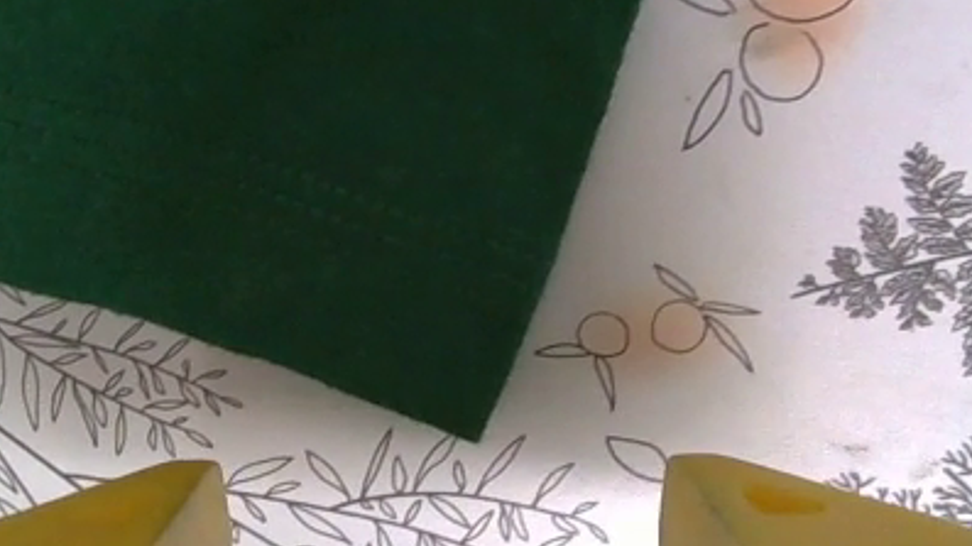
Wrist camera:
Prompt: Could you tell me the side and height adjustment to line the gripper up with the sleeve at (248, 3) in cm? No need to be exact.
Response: 2 to the left and 4 up

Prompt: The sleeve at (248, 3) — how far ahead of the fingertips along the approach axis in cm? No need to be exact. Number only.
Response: 3

